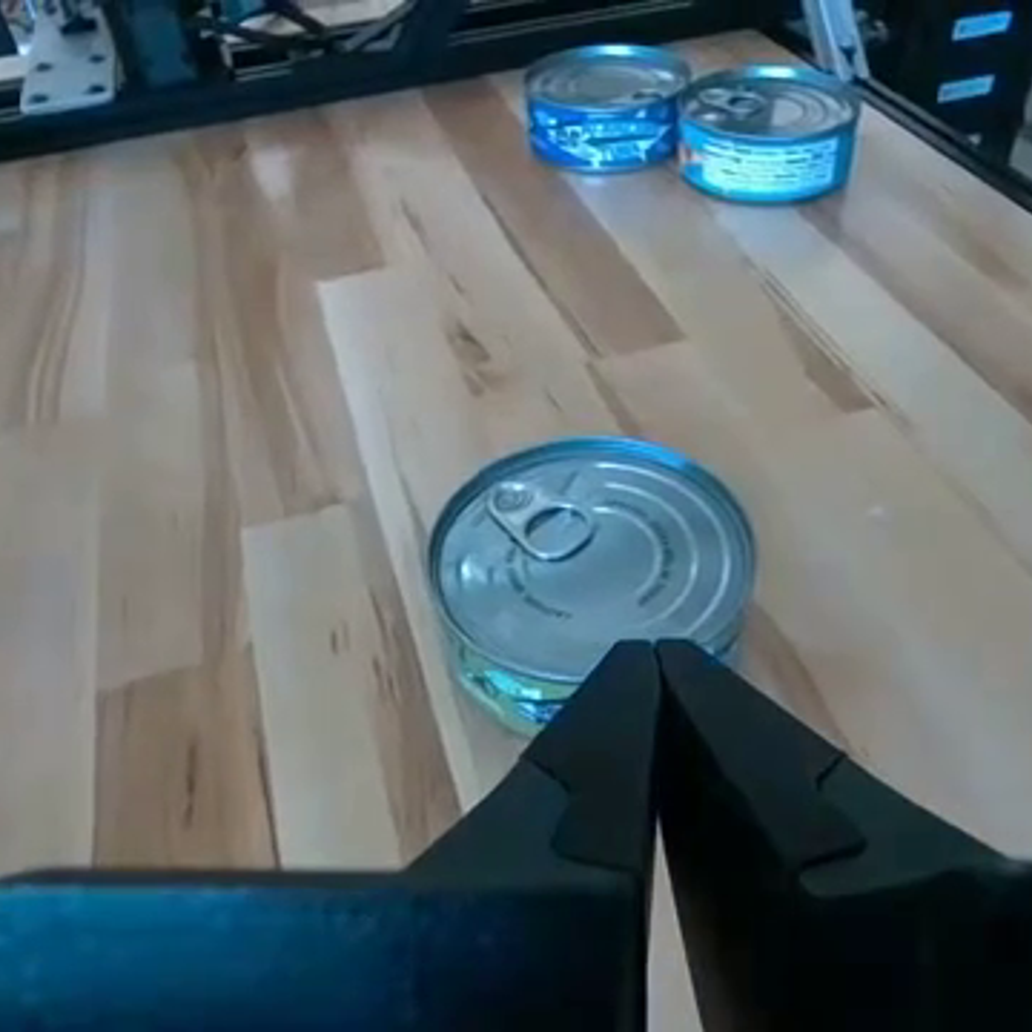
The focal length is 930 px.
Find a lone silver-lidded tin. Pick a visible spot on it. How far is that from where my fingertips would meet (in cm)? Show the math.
Where the fingertips would meet: pixel (662, 687), depth ≈ 11.0 cm
Lone silver-lidded tin: pixel (594, 560), depth ≈ 24.4 cm
Forward = object depth − fingertip depth = 24.4 − 11.0 = 13.4 cm
Right of the fingertips ≈ -0.5 cm
Down from the fingertips ≈ -1.0 cm
Straight-line distance = √(forward² + right² + down²) = √(13.4² + (-0.5)² + (-1.0)²) = 13.4 cm
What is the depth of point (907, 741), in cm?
23.6
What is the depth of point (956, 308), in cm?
37.0
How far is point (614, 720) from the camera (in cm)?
8.2
